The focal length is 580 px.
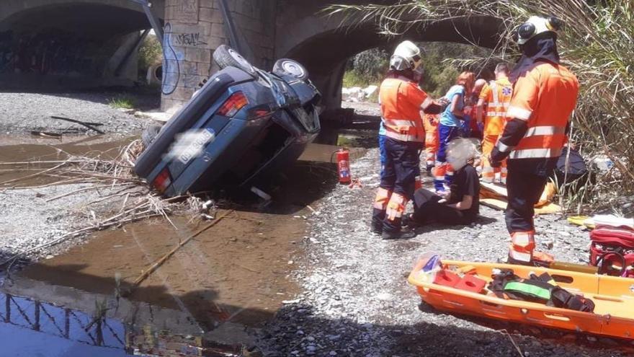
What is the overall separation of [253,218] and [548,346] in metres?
3.33

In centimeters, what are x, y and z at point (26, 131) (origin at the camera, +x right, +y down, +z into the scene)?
(-518, -83, 1025)

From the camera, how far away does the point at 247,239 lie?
5020 millimetres

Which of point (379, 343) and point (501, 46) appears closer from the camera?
point (379, 343)

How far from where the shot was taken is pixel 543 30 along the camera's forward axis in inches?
147

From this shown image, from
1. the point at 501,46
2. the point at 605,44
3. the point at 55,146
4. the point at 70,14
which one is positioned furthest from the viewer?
the point at 70,14

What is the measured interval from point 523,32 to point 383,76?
101ft

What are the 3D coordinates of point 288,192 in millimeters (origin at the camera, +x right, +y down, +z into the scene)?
(-343, 165, 6941)

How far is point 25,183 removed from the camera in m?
6.36

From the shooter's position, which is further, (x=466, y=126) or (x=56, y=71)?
(x=56, y=71)

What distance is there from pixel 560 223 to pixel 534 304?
264 cm

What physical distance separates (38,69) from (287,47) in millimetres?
10978

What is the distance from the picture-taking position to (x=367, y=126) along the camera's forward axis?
18.1 metres

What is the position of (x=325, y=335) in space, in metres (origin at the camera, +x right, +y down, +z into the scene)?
(0.05, 0.85, 3.13)

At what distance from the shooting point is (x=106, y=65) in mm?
24453

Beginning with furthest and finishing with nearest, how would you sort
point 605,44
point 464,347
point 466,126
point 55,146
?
point 55,146, point 466,126, point 605,44, point 464,347

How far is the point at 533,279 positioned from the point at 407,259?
1.12m

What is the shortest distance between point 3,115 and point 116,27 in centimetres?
1241

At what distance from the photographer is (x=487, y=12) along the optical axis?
6281mm

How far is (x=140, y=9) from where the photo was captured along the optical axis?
17.0 meters

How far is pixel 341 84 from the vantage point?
72.6ft

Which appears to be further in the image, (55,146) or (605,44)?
(55,146)

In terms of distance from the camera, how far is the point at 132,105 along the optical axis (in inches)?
617
